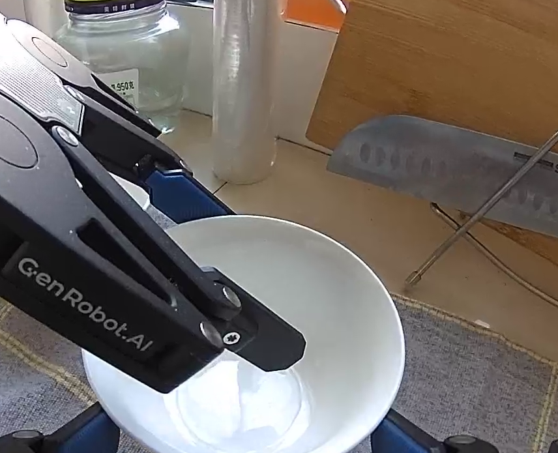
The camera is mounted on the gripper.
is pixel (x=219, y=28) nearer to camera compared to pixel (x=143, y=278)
no
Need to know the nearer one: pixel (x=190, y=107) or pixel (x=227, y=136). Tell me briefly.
It's pixel (x=227, y=136).
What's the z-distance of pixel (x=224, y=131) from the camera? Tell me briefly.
The camera is 347 millimetres from pixel (x=224, y=131).
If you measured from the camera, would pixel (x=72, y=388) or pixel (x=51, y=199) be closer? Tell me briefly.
Closer: pixel (x=51, y=199)
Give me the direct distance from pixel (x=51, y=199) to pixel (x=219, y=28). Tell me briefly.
Approximately 252 millimetres.
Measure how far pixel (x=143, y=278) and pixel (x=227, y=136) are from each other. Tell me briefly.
That's roughly 259 millimetres.
